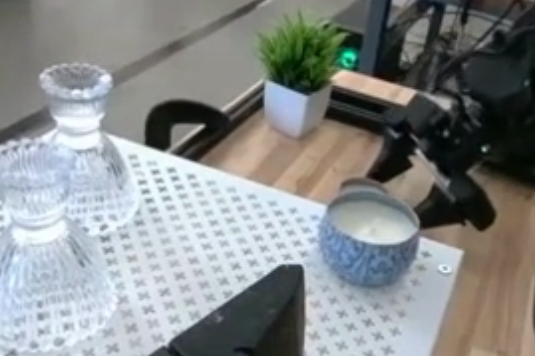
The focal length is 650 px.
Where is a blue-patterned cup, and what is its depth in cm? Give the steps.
Location: (370, 229)
Opposite edges: (327, 206), (409, 267)
Size in the image = √((409 − 327)² + (267 − 206)²) = 102 px
Actual size ≈ 6.2 cm
Distance = focal length × actual size ÷ size in the image = 650 × 6.2 ÷ 102 = 39.5 cm
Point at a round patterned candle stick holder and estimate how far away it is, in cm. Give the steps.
Location: (102, 203)
Opposite edges: (73, 63), (109, 231)
Size in the image = √((109 − 73)² + (231 − 63)²) = 172 px
Actual size ≈ 10.5 cm
Distance = focal length × actual size ÷ size in the image = 650 × 10.5 ÷ 172 = 39.7 cm
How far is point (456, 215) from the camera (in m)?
0.686
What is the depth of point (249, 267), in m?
0.395
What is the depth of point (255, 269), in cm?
39.4
